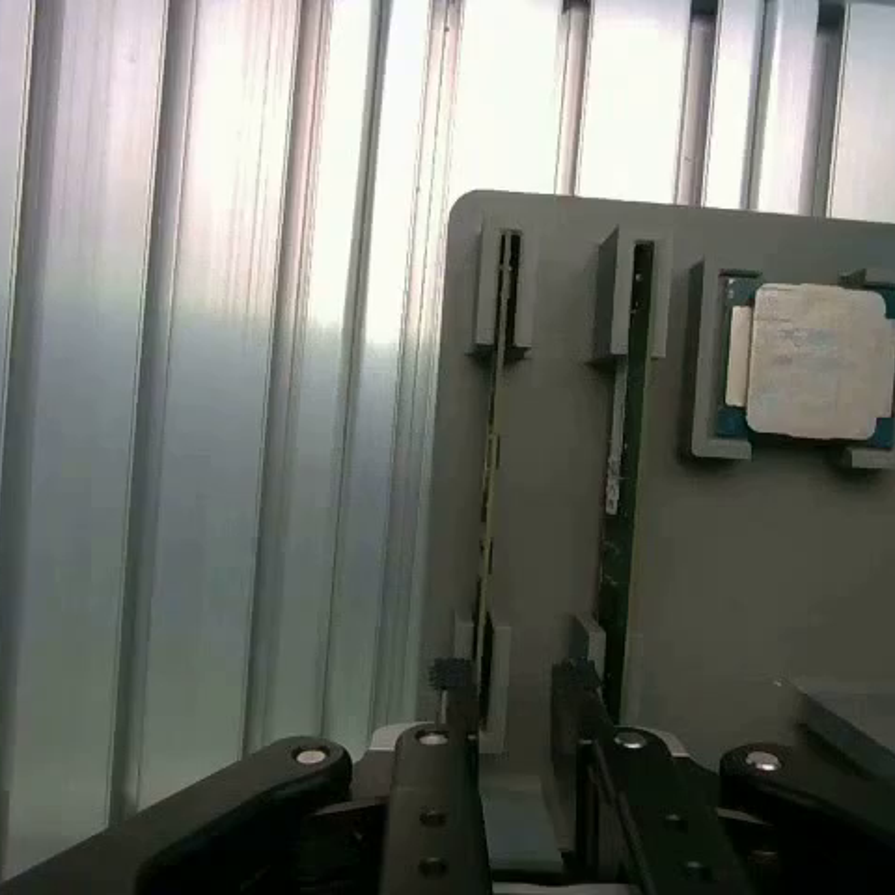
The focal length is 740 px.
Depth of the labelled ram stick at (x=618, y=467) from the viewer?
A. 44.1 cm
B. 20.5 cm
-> B
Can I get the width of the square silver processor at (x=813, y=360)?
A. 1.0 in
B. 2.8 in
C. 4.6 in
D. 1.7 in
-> D
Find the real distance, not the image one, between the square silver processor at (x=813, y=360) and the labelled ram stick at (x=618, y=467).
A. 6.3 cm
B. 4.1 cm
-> A
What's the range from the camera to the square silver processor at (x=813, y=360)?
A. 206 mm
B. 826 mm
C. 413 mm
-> A
